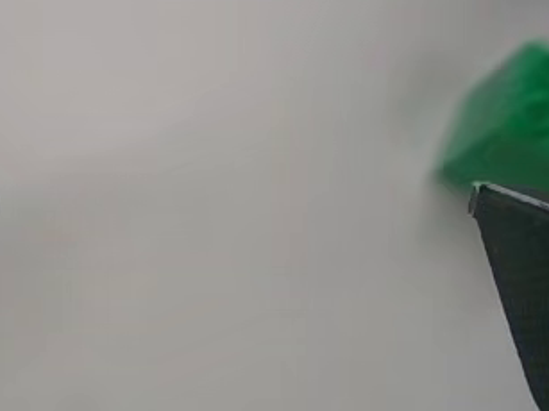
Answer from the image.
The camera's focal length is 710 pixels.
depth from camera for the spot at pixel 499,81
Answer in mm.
203 mm
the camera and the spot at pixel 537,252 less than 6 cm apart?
no
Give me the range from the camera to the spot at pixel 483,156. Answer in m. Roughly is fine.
0.20 m
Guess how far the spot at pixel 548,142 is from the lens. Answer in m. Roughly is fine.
0.19 m
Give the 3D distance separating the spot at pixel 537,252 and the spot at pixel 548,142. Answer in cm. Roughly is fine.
10 cm
